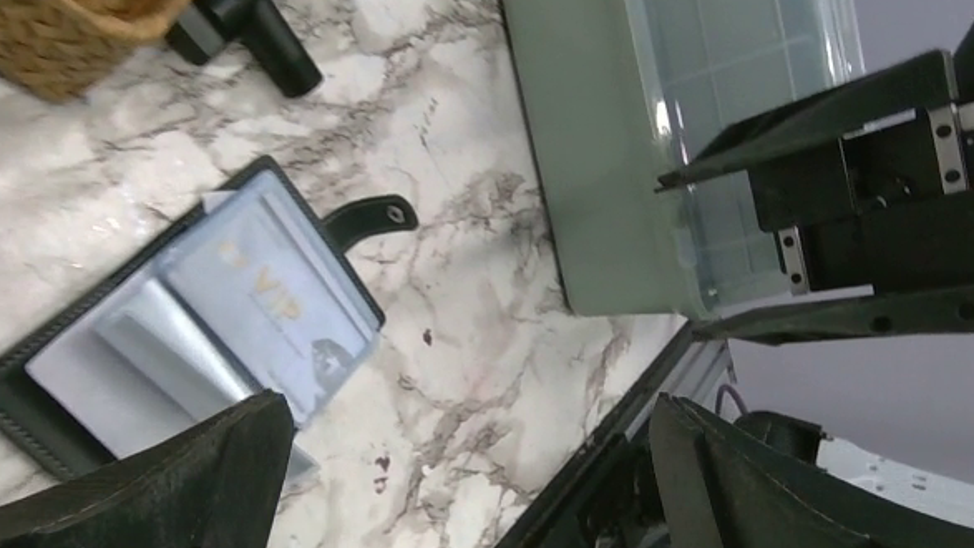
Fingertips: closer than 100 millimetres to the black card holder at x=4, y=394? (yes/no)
No.
